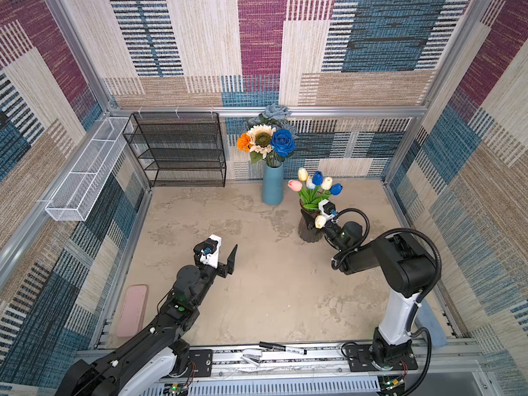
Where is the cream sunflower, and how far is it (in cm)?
(261, 139), 78.0 cm
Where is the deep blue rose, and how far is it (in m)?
(283, 141), 0.706 m
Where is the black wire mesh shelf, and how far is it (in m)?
(179, 149), 1.130 m
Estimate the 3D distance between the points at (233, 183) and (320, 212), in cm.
55.2
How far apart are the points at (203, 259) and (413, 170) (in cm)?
95.9
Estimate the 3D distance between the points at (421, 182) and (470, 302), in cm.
46.6
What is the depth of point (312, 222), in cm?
85.4
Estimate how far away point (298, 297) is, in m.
0.878
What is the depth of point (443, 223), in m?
0.918
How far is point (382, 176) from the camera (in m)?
1.288
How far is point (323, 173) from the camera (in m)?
1.265
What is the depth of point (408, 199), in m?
1.129
